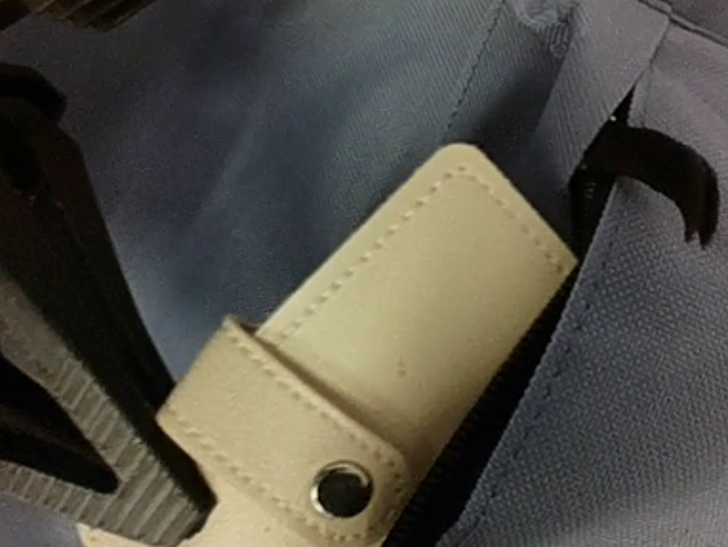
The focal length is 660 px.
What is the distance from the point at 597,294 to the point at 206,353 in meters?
0.072

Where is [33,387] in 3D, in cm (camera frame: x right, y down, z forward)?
(-6.8, 2.4, 12.2)

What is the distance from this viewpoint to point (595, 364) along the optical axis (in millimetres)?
118

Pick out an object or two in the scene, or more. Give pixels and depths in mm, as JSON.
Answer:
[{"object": "case", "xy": [384, 364], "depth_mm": 106}]

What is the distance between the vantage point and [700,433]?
0.384ft

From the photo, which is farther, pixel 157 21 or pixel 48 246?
pixel 157 21

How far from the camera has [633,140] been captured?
12.4cm

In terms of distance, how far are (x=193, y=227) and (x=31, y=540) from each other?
0.121 meters

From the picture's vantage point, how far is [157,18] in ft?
0.603

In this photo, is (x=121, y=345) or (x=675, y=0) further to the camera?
(x=675, y=0)

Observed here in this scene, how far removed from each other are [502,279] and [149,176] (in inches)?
4.79

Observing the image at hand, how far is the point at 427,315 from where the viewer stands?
107 millimetres

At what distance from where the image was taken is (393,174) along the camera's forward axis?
0.169 m

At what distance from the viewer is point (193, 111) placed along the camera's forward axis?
18.6cm

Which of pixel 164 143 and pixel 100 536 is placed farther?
pixel 164 143

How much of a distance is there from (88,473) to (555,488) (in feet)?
0.283

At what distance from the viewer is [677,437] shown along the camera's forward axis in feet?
0.384

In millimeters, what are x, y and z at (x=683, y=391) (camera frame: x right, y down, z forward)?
(63, 24, 118)
